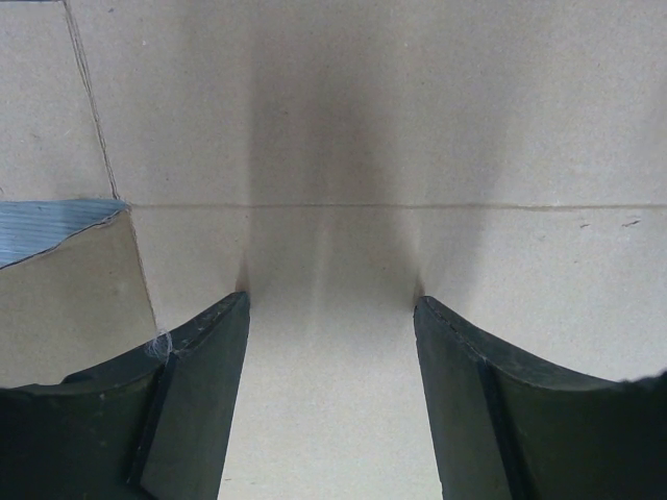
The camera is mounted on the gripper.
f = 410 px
**Question:** I want to know how far point (392,68) is from the camera.
**Answer:** 116 millimeters

**Question:** Need depth of point (553,282) from the camera.
**Answer:** 150 millimeters

**Question:** Straight-line distance, point (553,282) to point (530,19)?
**Answer:** 89 millimeters

**Question:** need distance point (124,215) to point (334,19)
**Answer:** 89 millimeters

**Question:** Is point (613,92) less than 60 millimeters from the camera? Write 1 for yes and 0 for no.
**Answer:** 0

